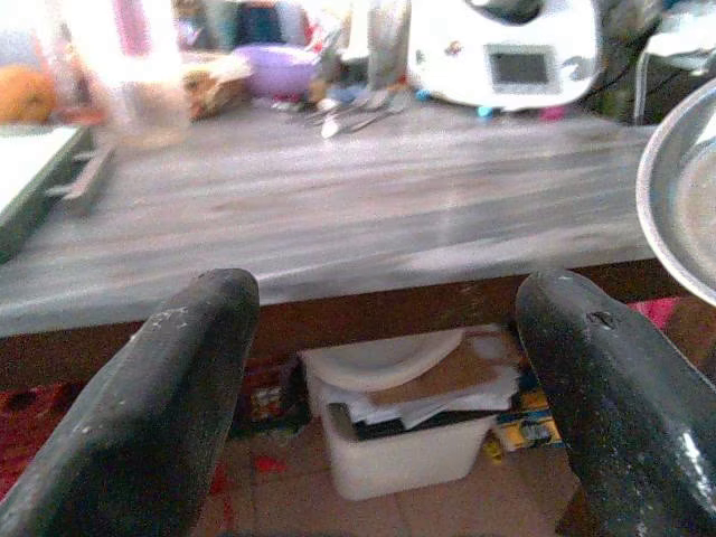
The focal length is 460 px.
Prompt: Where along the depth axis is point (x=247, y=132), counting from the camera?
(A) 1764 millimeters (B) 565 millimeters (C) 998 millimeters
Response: B

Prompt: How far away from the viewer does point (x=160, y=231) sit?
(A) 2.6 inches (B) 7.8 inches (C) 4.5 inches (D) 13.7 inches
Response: D

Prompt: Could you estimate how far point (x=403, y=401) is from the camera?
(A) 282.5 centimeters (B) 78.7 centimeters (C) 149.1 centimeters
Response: B

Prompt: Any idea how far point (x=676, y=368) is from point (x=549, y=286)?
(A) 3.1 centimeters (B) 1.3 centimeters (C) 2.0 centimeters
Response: A

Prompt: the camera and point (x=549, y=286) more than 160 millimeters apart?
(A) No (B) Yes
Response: A

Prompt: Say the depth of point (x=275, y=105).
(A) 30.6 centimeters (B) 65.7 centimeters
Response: B

